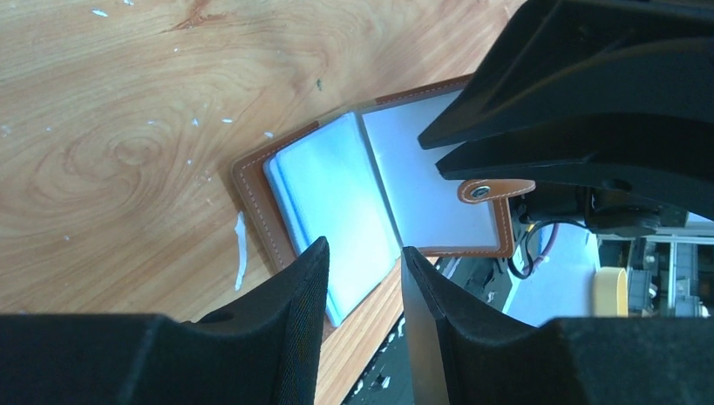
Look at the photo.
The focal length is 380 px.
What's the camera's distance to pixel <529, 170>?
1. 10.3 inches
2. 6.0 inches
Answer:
2. 6.0 inches
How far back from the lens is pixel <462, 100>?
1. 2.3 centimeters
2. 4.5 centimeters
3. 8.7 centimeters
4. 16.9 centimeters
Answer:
4. 16.9 centimeters
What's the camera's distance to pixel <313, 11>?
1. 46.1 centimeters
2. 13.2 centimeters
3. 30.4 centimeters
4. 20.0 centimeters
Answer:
4. 20.0 centimeters
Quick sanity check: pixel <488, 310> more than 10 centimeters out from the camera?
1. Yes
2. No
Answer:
2. No
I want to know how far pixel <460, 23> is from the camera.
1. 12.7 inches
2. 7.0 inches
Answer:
1. 12.7 inches
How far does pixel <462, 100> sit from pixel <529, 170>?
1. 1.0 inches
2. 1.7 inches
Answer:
2. 1.7 inches
